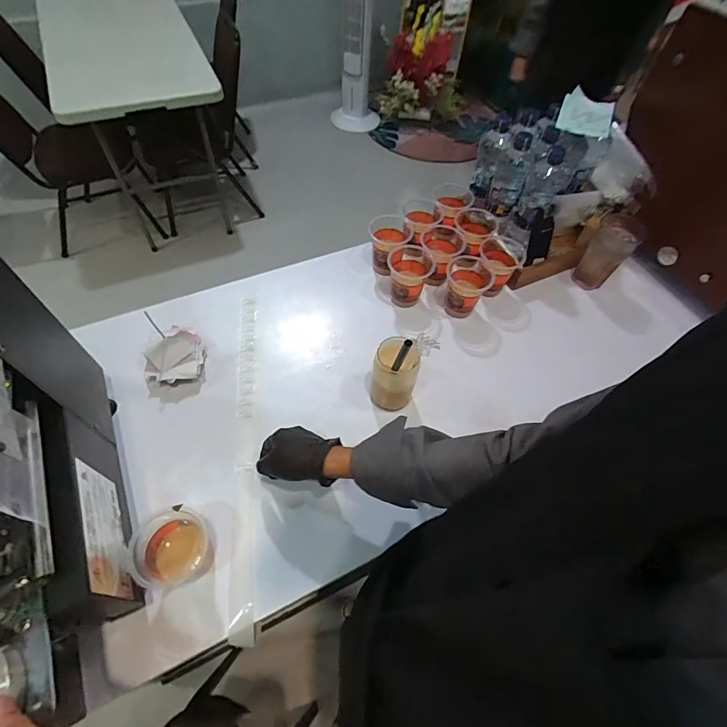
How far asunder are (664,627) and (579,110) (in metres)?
0.898

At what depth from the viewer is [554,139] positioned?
0.765 m

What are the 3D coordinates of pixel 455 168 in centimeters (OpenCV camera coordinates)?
(55.3, -117.5, 246.8)

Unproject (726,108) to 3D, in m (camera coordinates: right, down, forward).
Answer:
(0.705, -0.496, 0.796)

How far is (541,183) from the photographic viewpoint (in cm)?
79.1

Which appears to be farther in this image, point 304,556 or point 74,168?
point 74,168

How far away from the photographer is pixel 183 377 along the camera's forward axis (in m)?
0.702

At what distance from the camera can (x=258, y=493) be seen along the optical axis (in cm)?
62.7

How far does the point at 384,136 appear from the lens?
8.525ft

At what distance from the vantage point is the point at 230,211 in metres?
2.193

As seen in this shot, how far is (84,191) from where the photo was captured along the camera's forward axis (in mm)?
1954

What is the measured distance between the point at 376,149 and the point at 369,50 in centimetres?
50.1

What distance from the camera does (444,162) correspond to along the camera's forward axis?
2462 mm

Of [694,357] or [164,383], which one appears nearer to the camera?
[694,357]

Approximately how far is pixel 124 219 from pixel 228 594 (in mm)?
2169

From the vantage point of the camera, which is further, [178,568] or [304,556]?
[304,556]

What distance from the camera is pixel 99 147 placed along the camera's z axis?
167.8 centimetres

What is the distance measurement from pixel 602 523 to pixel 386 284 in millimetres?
658

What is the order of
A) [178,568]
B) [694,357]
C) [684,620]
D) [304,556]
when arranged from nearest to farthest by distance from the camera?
[684,620], [694,357], [178,568], [304,556]

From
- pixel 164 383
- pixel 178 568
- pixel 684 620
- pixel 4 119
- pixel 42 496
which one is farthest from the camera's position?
pixel 4 119

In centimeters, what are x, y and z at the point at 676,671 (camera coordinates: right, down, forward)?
(13.4, 13.2, 17.5)

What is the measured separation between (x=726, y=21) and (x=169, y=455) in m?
1.170

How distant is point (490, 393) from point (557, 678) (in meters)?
0.555
